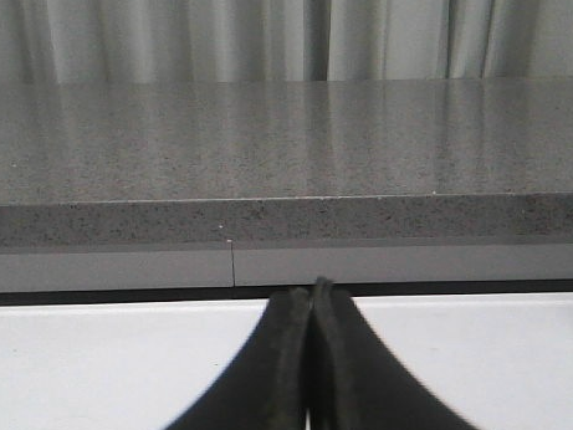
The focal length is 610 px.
Say which is more distant from the camera: pixel x=117, y=418 or pixel x=515, y=311. Answer in JSON.
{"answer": "pixel x=515, y=311"}
depth of pixel x=387, y=16
(Unit: cm) Answer in JSON.
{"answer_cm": 106.6}
Does the gap between the lens and pixel x=216, y=70 exceed 90 centimetres? Answer in JSON.
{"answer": true}
How far is pixel x=170, y=30 from where the picture was taken in cm? Answer in JSON.
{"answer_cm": 109.0}
the depth at pixel x=111, y=18 in cm? Answer in JSON.
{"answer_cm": 109.1}
please estimate depth for pixel x=198, y=81
(Unit: cm) Answer in JSON.
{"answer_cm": 112.7}
